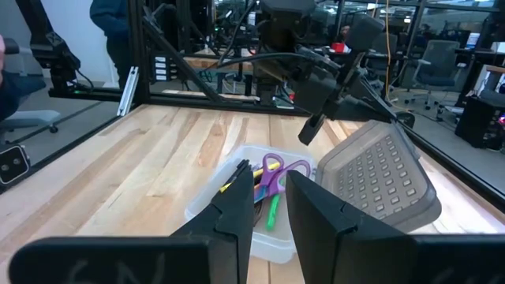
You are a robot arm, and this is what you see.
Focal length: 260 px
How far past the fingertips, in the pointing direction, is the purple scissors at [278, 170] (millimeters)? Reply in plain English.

The along-axis distance from the fingertips to the purple scissors at [278, 170] works out to 242 mm.

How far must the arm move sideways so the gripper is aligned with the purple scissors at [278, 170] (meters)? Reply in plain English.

In the left-right direction, the purple scissors at [278, 170] is displaced from the claw by 0.026 m to the right.

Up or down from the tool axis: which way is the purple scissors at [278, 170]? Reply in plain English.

To aim directly at the purple scissors at [278, 170], the end effector must shift, in its own frame, down.

